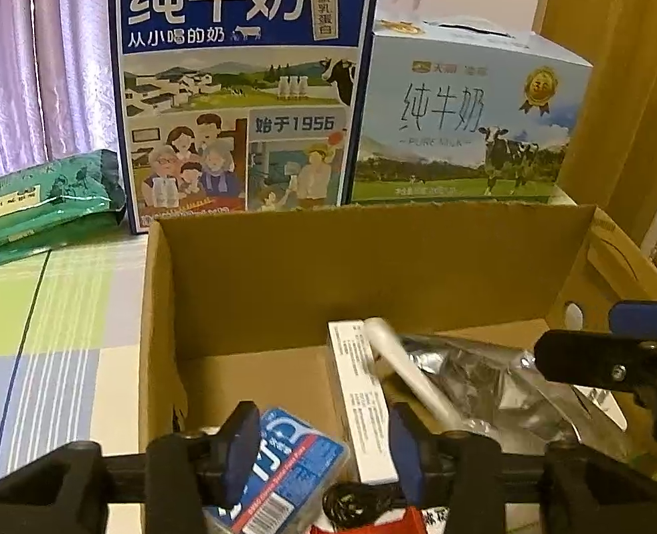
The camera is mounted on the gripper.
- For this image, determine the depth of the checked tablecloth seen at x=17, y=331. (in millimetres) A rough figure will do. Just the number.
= 363
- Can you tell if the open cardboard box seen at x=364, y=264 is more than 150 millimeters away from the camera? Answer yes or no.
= Yes
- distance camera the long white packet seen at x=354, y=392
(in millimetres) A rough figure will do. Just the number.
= 312
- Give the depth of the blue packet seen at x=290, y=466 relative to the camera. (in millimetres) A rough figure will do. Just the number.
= 247
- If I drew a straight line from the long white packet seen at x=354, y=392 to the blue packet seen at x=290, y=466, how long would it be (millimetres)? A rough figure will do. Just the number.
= 79
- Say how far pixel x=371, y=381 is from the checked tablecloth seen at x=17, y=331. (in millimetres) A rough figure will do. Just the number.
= 296
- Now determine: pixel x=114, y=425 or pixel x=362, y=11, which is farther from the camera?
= pixel x=362, y=11
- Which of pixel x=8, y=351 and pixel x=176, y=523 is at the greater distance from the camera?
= pixel x=8, y=351
